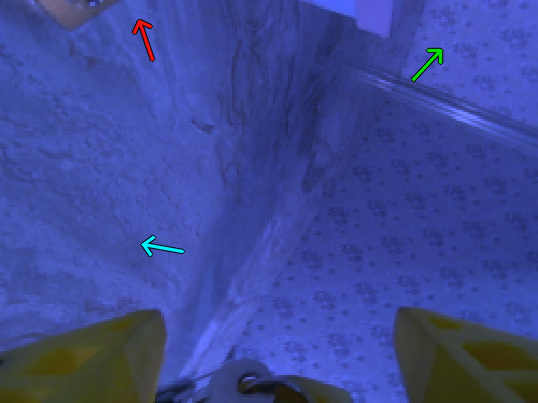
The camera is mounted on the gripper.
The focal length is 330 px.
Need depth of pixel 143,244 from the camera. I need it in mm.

approximately 189 mm

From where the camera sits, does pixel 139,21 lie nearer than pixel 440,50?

yes

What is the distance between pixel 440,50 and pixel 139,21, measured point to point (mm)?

approximately 726 mm

